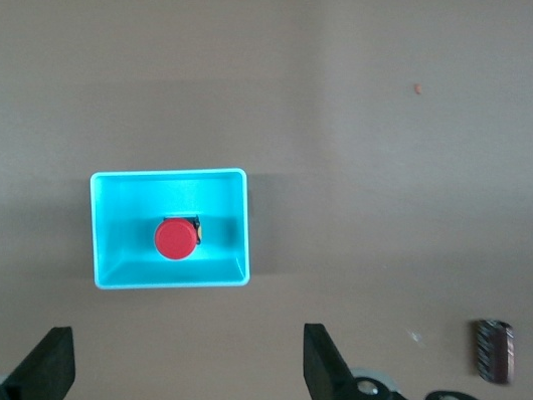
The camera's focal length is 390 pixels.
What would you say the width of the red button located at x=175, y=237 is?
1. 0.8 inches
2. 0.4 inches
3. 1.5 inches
3. 1.5 inches
